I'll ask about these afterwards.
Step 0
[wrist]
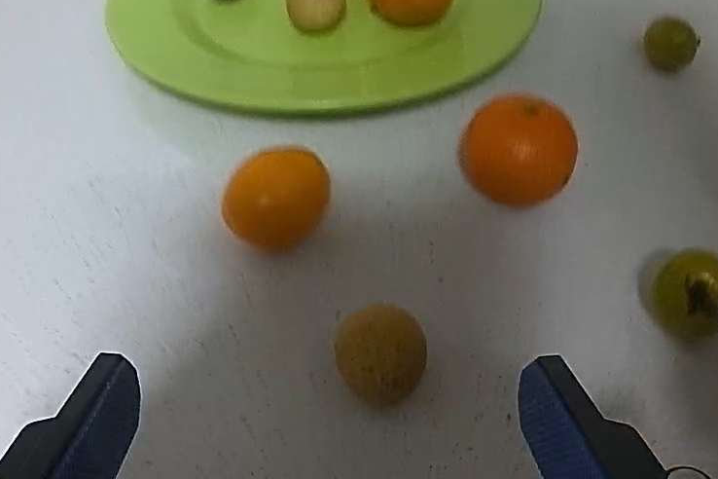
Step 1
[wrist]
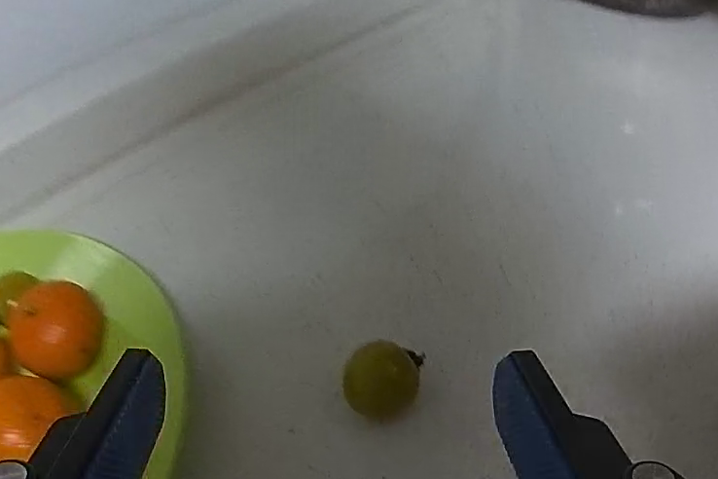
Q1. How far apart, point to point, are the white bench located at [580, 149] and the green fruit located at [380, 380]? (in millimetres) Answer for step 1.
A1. 206

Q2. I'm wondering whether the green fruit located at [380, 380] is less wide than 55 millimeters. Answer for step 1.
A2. yes

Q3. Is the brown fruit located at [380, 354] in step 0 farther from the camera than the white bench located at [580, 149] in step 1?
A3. no

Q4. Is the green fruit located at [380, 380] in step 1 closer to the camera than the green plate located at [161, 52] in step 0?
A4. yes

